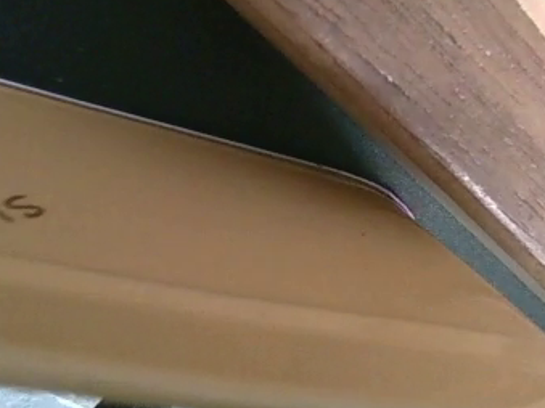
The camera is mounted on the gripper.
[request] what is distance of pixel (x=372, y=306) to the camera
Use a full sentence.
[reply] Along the camera's viewing axis, pixel (x=372, y=306) is 61 millimeters out.
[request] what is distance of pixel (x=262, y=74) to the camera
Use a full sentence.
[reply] Along the camera's viewing axis, pixel (x=262, y=74) is 90 millimeters out.
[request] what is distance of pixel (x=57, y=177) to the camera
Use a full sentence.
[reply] Along the camera's viewing axis, pixel (x=57, y=177) is 61 millimeters out.
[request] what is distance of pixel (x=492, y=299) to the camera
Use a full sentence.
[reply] Along the camera's viewing axis, pixel (x=492, y=299) is 76 millimeters out.
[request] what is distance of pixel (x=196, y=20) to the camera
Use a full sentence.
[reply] Along the camera's viewing axis, pixel (x=196, y=20) is 84 millimeters out.
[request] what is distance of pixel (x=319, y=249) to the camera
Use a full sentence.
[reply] Along the camera's viewing axis, pixel (x=319, y=249) is 69 millimeters out.
